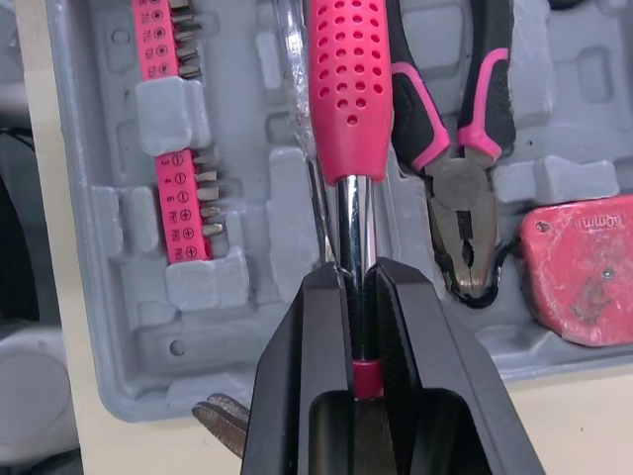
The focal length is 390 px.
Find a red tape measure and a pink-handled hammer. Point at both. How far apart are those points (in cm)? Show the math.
Red tape measure: at (584, 276), depth ≈ 15.3 cm
Pink-handled hammer: at (349, 79), depth ≈ 9.6 cm
Offset in the image plane ≈ 11.3 cm
Depth offset = 15.3 − 9.6 = 5.7 cm
Distance = √(offset in the image plane² + depth offset²) = √(11.3² + 5.7²) = 12.7 cm
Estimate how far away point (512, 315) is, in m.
0.165
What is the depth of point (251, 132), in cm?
16.9
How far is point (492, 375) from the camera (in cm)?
6.1
